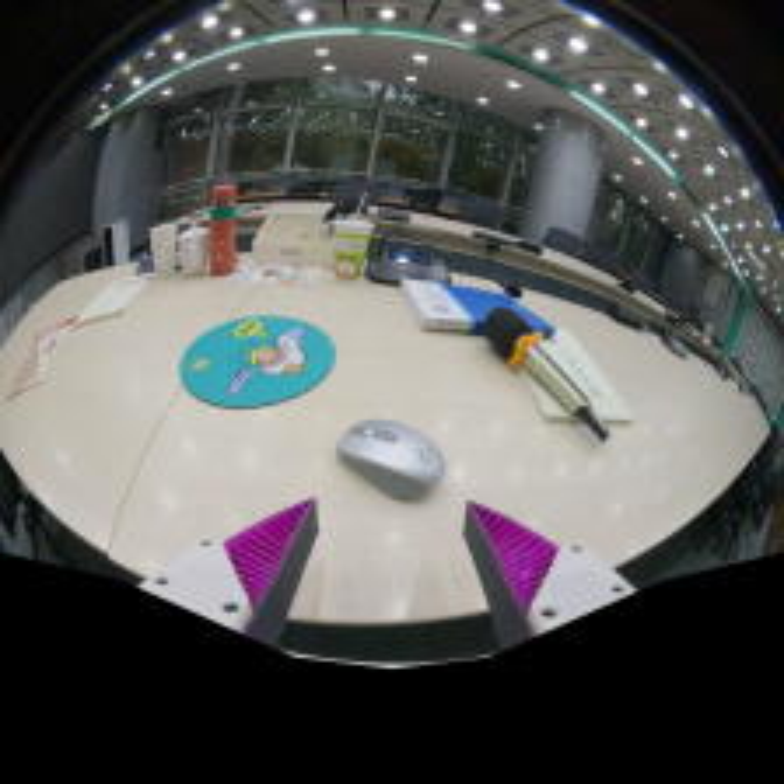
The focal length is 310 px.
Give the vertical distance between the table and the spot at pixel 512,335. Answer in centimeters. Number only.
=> 5.4
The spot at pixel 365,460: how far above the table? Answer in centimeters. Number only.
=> 2.4
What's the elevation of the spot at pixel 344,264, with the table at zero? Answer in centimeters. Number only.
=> 4.2
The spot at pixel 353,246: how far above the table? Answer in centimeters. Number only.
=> 8.6
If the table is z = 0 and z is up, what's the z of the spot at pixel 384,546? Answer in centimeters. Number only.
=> 0.0
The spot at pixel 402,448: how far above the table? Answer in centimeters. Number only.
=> 3.4
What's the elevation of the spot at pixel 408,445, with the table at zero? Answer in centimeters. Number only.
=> 3.5
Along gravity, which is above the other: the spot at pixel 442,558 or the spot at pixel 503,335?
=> spot at pixel 503,335
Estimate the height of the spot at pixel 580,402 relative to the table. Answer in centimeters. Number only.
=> 3.6
